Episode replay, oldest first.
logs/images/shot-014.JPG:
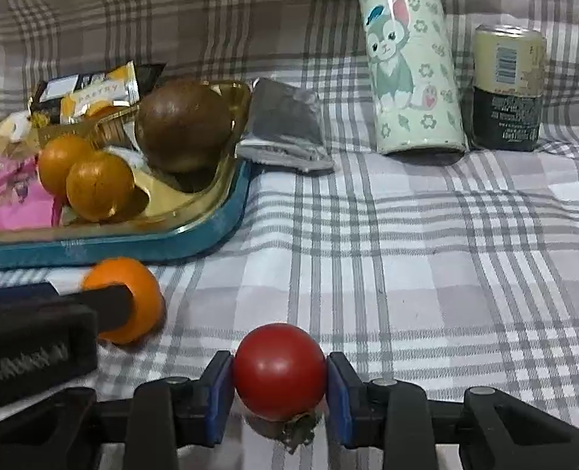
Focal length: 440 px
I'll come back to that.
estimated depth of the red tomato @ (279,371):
5.0 in
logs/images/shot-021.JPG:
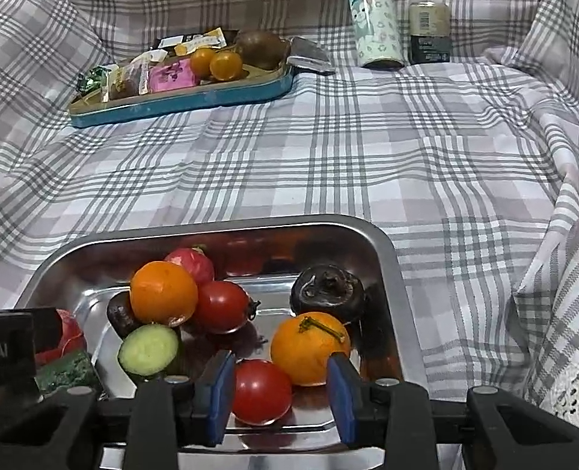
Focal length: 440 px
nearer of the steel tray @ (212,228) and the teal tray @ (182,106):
The steel tray
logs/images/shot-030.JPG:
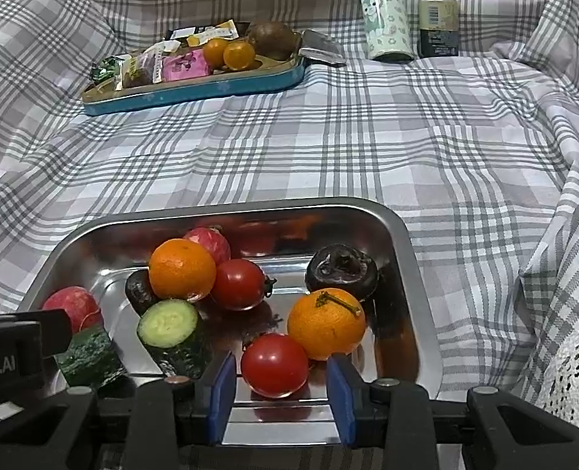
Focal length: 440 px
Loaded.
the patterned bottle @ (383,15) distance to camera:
21.9 in
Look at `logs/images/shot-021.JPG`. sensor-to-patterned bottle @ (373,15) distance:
21.7 in
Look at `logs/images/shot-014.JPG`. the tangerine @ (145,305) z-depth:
7.9 in
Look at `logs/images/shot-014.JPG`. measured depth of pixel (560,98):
12.2 in
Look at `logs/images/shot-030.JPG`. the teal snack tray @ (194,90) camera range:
20.6 in
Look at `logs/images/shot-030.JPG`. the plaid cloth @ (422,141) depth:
15.1 in
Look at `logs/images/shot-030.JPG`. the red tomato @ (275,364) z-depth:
8.7 in
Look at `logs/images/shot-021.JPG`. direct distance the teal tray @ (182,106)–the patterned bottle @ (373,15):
11.1 in
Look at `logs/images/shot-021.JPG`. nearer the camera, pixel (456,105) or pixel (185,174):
Pixel (185,174)
